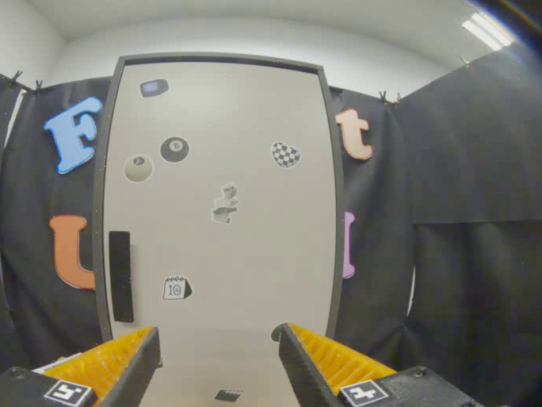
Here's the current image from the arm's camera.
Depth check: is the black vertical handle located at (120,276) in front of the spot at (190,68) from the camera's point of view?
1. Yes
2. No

1. Yes

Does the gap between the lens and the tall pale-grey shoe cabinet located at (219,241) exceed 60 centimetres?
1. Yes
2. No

2. No

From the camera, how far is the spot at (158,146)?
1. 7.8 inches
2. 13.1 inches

2. 13.1 inches

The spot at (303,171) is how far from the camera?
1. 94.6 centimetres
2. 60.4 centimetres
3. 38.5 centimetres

3. 38.5 centimetres

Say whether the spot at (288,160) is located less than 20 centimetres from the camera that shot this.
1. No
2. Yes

1. No

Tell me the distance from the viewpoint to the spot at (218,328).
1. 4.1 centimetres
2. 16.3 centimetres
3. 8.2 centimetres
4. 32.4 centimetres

4. 32.4 centimetres

